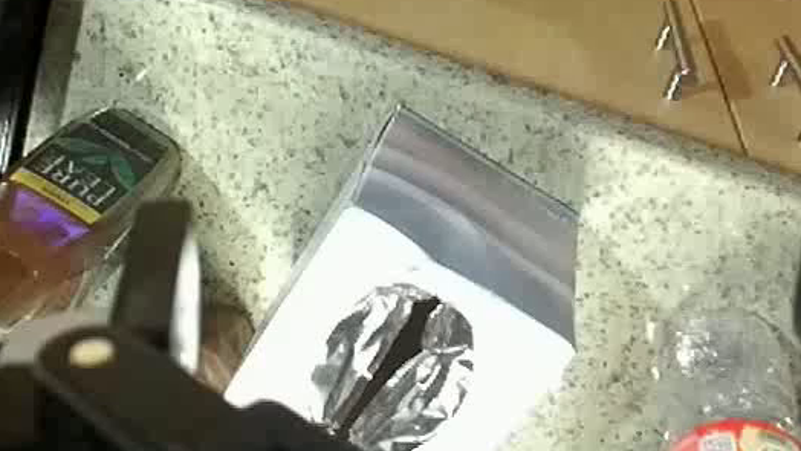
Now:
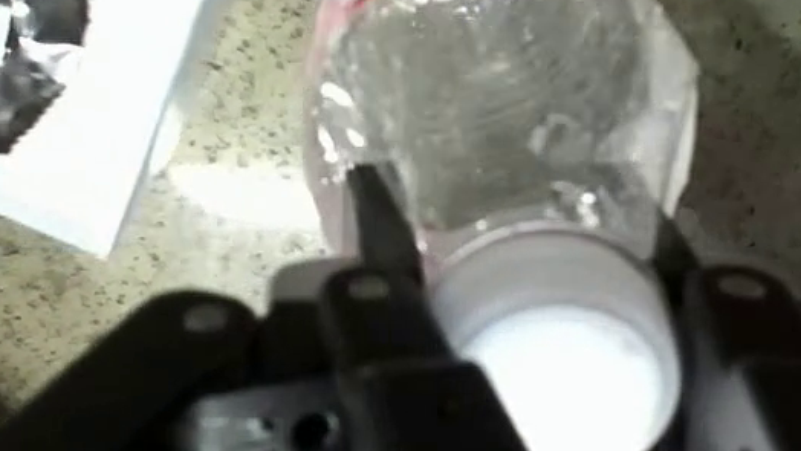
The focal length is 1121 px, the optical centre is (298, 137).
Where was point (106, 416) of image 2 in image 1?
on the gripper
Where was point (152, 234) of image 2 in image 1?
out of view
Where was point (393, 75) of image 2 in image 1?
out of view
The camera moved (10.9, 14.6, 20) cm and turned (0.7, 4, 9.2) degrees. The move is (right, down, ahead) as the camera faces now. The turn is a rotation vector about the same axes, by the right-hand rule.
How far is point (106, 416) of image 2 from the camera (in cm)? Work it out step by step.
Match in image 1: it moves with the camera, so can't triangulate
Depth: about 10.4 cm
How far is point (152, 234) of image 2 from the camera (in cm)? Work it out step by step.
Match in image 1: out of view, so can't triangulate
Depth: about 46.8 cm
